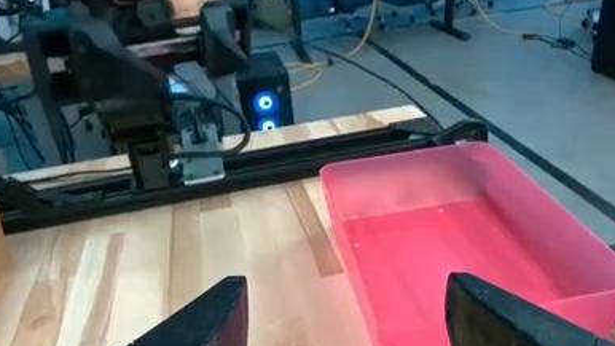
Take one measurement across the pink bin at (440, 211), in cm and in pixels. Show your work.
Actual span ~ 20.4 cm
Edge pixels: (352, 285), (575, 218)
Span in the image = sqrt((575 - 352)**2 + (285 - 218)**2) = 233 px
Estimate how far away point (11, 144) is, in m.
1.722
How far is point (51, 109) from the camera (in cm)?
38.9
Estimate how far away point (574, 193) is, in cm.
201.8
